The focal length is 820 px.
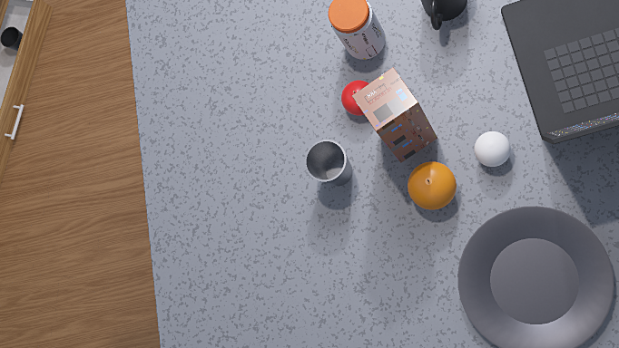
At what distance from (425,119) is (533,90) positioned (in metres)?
0.207

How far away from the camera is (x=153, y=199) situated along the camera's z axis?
1.490m

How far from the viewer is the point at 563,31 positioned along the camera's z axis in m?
1.332

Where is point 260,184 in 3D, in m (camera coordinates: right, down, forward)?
(-0.087, 0.018, 1.438)

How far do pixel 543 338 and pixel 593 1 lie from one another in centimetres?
54.7

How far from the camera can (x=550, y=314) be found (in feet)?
4.115

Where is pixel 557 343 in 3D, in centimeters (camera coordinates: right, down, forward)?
(37.1, 25.4, 123.4)

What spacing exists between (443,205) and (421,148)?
117mm

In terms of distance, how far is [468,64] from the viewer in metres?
1.377

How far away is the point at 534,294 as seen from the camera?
4.156 ft

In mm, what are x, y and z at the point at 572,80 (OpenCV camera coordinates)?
(420, -150, 1310)

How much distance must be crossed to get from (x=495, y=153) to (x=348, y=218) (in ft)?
0.876

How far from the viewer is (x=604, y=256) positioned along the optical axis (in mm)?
1238

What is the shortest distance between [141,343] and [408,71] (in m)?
1.405

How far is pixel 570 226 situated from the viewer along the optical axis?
1263 millimetres

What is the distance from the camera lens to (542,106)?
1316 mm

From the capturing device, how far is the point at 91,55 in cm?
270.4
